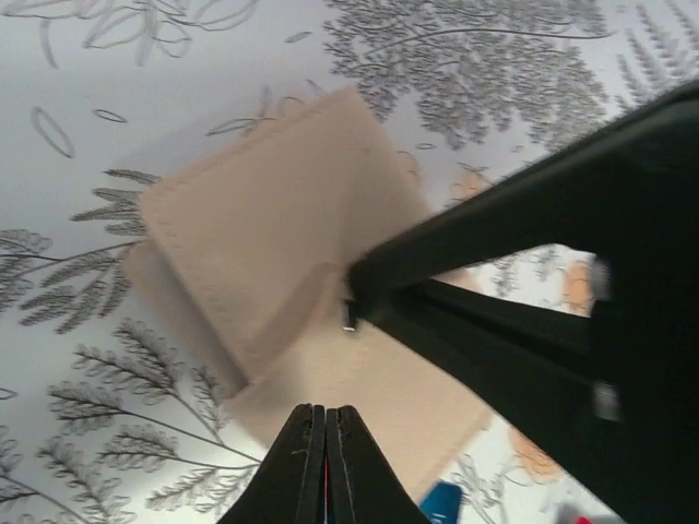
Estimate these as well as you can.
- How far from the blue card @ (443, 502) is the holder @ (269, 240) in millimeters? Digits only.
= 101
- What is the distance between the camera and the blue card @ (443, 502) in millimeters? Digits only.
= 151
- What depth does the camera see the holder @ (269, 240) at in millimeters? Digits only.
= 118
- From the camera, how far is point (437, 260) in millimeters? Digits only.
= 97
- I need the actual distance from point (316, 158) to point (413, 156), not the on-screen one. Measure in millimeters. Digits only.
= 45
- Let me know the depth of point (413, 156). Measure in millimeters. Digits only.
= 159
- Now find how far point (128, 391) is from point (99, 415). Measure in millimeters. Digits only.
= 8
